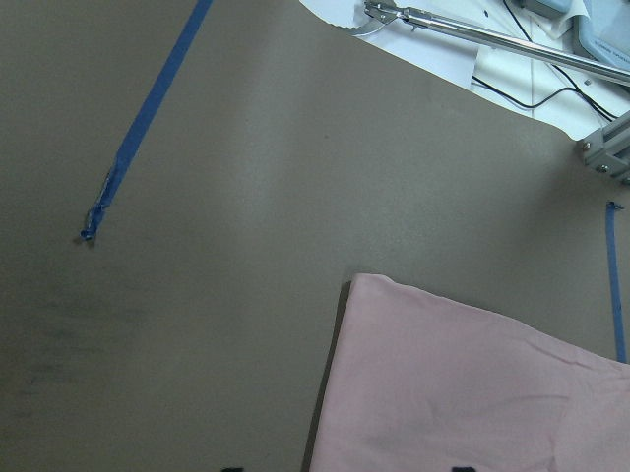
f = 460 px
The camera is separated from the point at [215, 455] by 24.0cm.
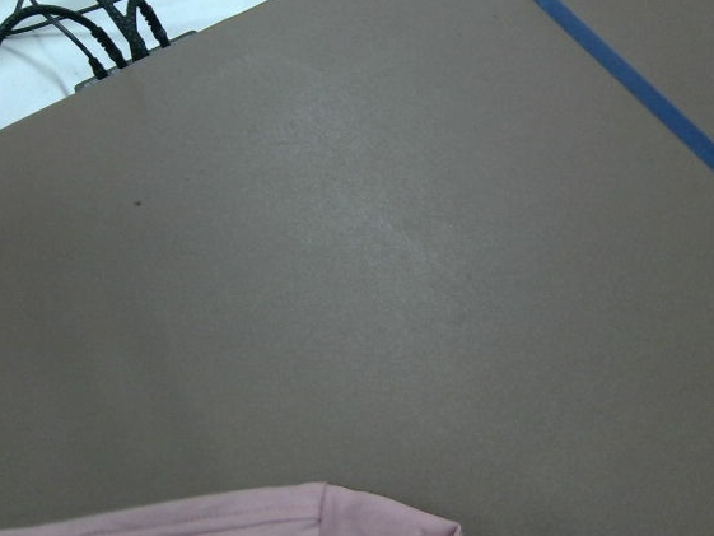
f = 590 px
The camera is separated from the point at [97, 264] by 25.0cm.
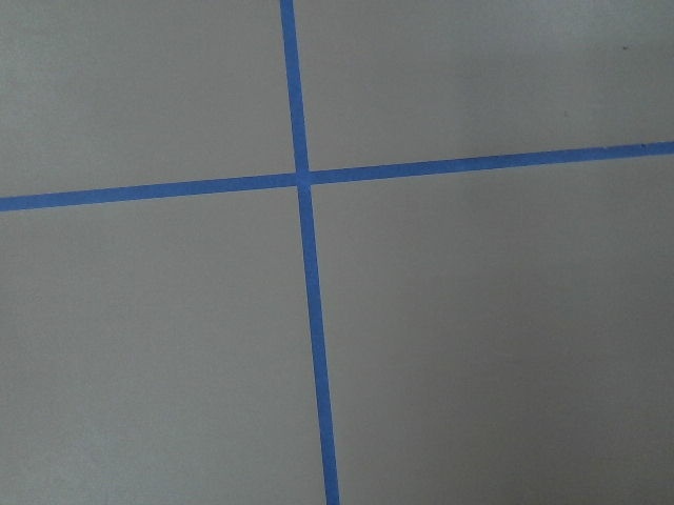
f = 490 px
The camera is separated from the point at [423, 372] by 37.3cm.
